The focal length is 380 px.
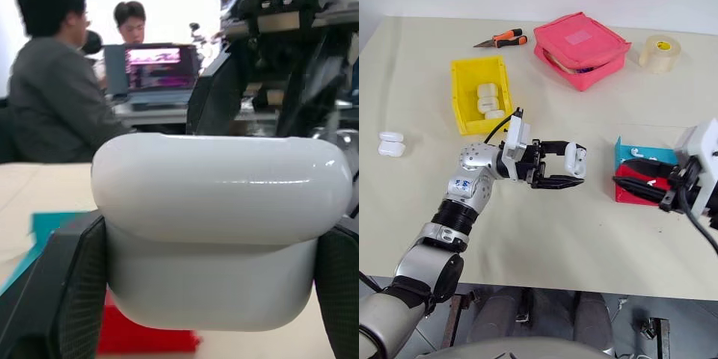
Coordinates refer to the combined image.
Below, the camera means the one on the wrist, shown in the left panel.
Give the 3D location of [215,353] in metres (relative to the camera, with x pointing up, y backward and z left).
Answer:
(-0.125, -0.266, -0.025)

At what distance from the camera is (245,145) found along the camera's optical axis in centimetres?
8.0

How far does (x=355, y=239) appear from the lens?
7.7 centimetres

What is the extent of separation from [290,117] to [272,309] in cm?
9.0

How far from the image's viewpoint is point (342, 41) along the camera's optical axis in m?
0.185

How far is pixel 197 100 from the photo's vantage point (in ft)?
0.637

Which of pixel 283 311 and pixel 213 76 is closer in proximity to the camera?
pixel 283 311

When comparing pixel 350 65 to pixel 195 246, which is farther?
pixel 350 65

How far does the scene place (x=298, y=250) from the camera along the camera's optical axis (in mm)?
85

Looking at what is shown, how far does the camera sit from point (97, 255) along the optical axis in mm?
85

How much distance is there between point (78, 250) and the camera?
76mm

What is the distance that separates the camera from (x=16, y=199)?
59.2 centimetres

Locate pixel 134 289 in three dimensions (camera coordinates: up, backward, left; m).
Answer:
(-0.026, -0.088, 0.011)

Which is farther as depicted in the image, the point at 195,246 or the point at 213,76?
the point at 213,76

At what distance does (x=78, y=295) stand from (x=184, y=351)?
0.222 metres

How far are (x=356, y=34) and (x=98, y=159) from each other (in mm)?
165
